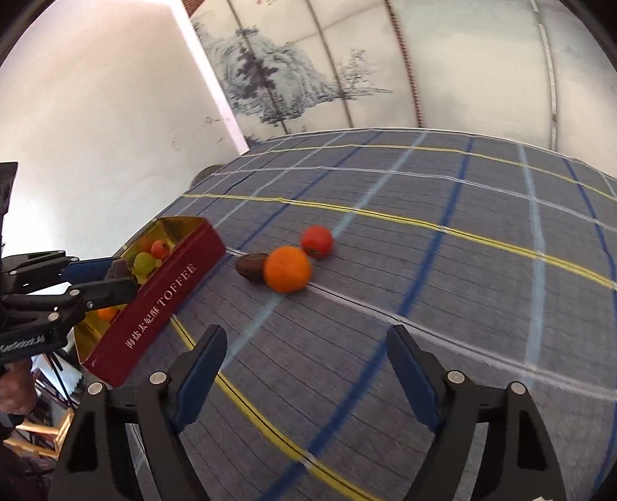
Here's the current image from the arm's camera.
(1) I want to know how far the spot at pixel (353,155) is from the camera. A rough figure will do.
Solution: 0.42 m.
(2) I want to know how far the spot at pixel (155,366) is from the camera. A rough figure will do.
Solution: 0.19 m.
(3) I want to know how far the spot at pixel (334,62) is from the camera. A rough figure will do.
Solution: 0.91 m.
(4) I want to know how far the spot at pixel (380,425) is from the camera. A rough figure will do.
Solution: 0.11 m.
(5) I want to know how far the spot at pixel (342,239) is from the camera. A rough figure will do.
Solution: 0.25 m.
